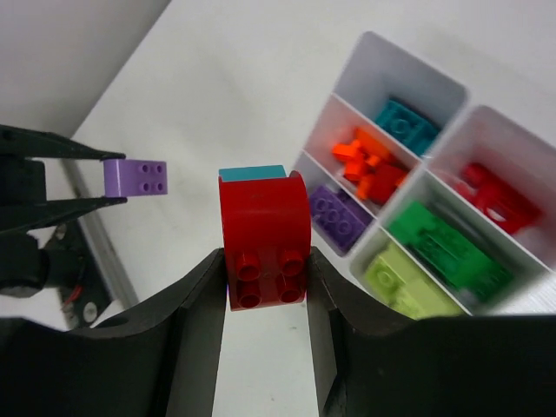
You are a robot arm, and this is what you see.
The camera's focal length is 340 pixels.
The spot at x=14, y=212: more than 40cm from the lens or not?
No
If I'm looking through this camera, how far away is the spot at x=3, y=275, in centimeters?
~43.4cm
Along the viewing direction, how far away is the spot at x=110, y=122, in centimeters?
~60.4cm
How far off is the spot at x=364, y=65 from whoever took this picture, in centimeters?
~27.2cm
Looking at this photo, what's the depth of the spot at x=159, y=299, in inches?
~3.6in
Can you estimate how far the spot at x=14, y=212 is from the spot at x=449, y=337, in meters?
~0.303m
